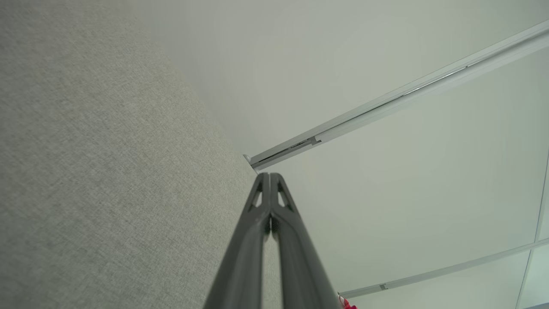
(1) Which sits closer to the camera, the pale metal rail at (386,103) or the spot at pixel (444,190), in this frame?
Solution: the pale metal rail at (386,103)
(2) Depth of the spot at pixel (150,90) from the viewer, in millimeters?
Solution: 249 mm
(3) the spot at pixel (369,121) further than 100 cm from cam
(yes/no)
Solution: no
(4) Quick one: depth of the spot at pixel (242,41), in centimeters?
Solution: 59.8 cm
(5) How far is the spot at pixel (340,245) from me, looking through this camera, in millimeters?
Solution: 1044 mm
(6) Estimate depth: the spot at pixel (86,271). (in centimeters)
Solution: 12.3 cm
